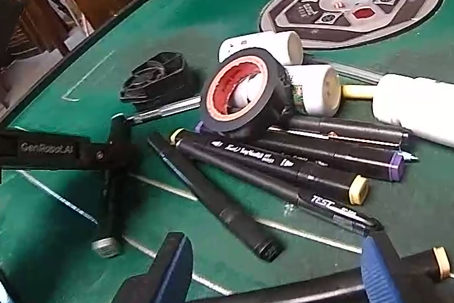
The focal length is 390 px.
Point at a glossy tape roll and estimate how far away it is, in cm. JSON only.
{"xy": [266, 104], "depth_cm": 22.6}
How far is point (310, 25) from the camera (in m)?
0.36
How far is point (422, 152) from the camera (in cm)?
21.3
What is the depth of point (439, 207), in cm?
18.4
